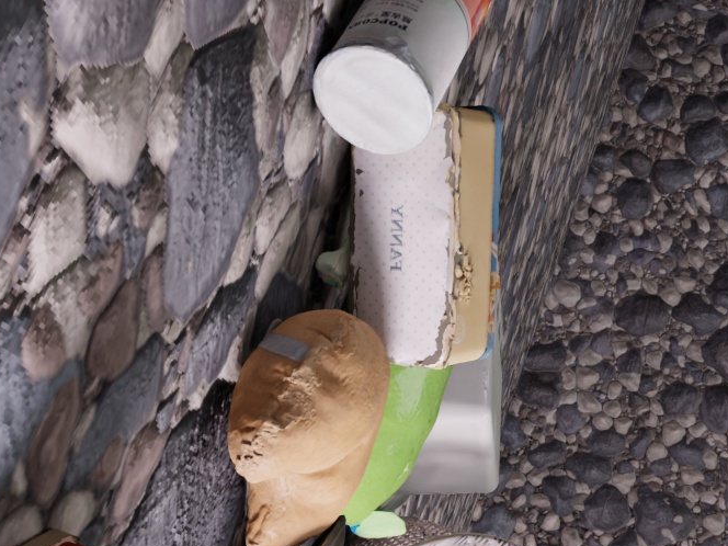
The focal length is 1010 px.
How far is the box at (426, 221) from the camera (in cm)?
66.1
